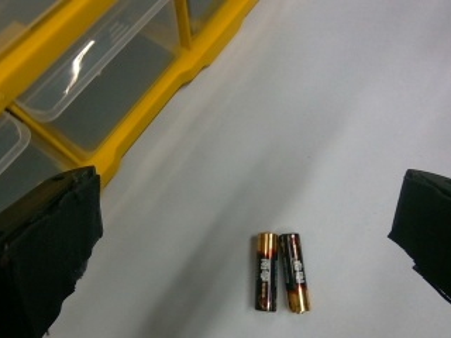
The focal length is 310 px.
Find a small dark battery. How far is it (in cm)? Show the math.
Pixel: (289, 242)
Edge pixels: (288, 233), (300, 313)
Apparent size = √((300 - 288)² + (313 - 233)²) = 81 px
Actual size ≈ 4.9 cm
Depth = focal length · actual size / apparent size = 310 · 4.9 / 81 = 18.8 cm
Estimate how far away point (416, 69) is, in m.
0.262
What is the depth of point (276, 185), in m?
0.229
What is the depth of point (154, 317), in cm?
20.0
